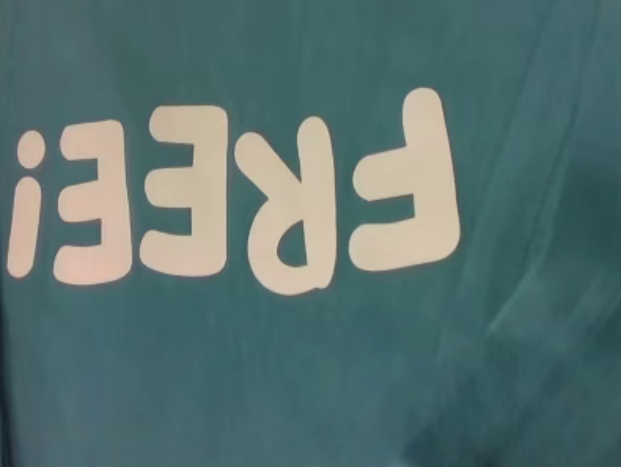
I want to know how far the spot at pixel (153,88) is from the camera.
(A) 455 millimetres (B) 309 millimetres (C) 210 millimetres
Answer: (B)
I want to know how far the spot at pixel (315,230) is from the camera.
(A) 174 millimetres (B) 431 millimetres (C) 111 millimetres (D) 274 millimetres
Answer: (D)
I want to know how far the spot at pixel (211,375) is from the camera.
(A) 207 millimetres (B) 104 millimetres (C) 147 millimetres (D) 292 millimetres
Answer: (D)
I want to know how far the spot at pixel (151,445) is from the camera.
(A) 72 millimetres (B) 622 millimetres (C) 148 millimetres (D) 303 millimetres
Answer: (D)
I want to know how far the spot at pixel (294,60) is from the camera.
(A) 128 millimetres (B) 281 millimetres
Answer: (B)
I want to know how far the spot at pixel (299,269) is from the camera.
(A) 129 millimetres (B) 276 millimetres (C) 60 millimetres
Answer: (B)
